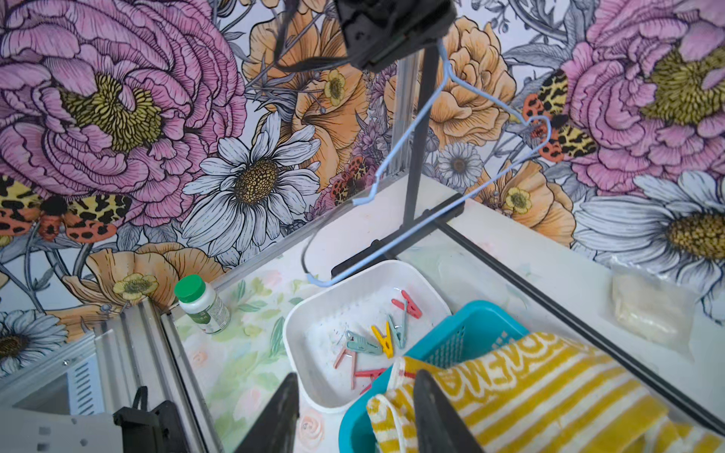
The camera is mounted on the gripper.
to line up with the gripper, the teal basket at 482,327 should go in the frame to the left.
For the small bottle to get to the yellow-striped towel at 545,395, it must be dragged across the image to the right.
